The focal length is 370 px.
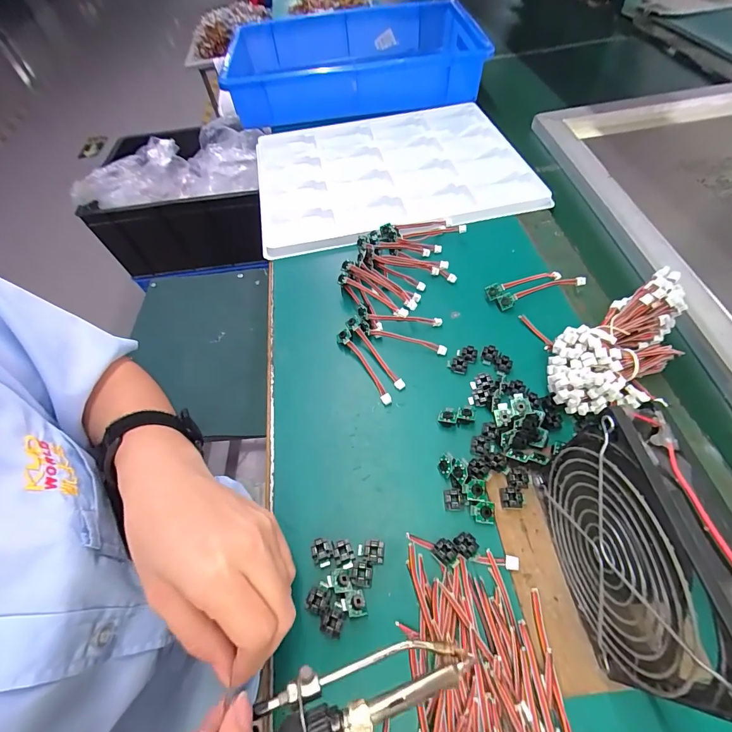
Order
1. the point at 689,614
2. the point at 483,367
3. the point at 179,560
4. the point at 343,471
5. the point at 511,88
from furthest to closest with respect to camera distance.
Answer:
the point at 511,88 → the point at 483,367 → the point at 343,471 → the point at 179,560 → the point at 689,614

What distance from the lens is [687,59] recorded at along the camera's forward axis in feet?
2.408

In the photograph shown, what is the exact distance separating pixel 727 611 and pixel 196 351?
0.772 metres

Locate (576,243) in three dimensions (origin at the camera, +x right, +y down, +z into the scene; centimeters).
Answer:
(25.1, -14.6, 43.7)

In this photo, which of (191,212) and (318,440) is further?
(191,212)

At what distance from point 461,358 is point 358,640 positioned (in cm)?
23.0

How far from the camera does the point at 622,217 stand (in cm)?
41.6

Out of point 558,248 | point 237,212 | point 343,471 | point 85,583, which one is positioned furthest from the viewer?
point 237,212

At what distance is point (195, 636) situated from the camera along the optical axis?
0.609 ft

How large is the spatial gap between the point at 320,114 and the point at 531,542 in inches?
27.32

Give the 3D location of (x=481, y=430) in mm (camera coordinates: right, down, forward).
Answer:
(95, 53, 302)

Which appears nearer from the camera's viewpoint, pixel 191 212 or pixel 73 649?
pixel 73 649

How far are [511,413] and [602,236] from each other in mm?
276

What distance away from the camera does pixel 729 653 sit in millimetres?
135

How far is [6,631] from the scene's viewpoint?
0.570 feet

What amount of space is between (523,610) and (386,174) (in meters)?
0.523

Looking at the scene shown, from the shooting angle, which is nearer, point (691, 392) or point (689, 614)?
point (689, 614)

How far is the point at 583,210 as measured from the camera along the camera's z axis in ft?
1.463

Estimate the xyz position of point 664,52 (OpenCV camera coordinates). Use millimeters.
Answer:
(617, -650, 757)

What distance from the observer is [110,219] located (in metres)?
0.928

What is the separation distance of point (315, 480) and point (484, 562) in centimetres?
13.5

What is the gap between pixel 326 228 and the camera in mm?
489

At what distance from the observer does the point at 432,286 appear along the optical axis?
15.84 inches
